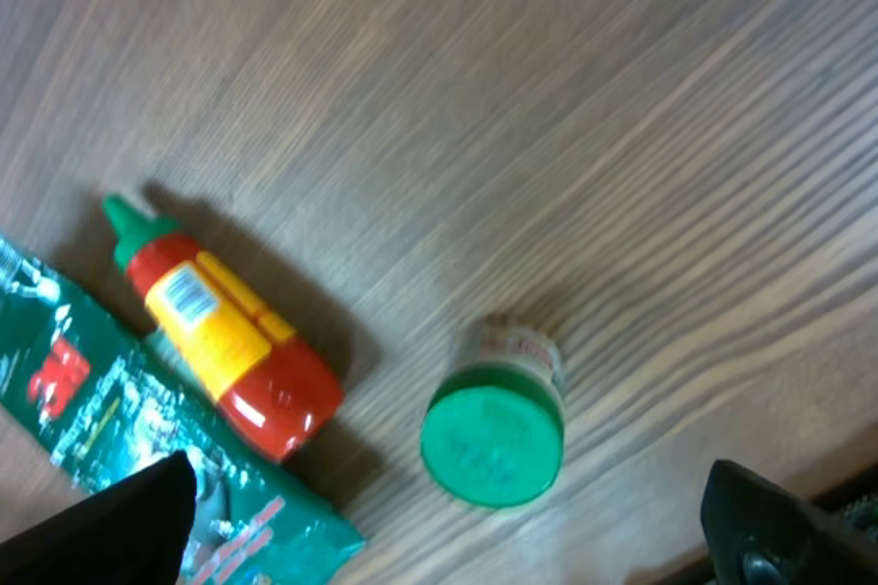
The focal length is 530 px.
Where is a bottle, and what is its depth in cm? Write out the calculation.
Pixel: (267, 381)
Endpoints: (106, 200), (311, 433)
Span in the image = sqrt((311 - 106)**2 + (433 - 200)**2) = 310 px
True span ~ 18.4 cm
Depth = focal length * true span / span in the image = 530 * 18.4 / 310 = 31.5 cm
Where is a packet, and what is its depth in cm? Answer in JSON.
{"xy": [101, 403], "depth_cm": 32.9}
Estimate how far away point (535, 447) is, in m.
0.234
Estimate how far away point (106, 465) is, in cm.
34.2
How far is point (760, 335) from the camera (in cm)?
28.0
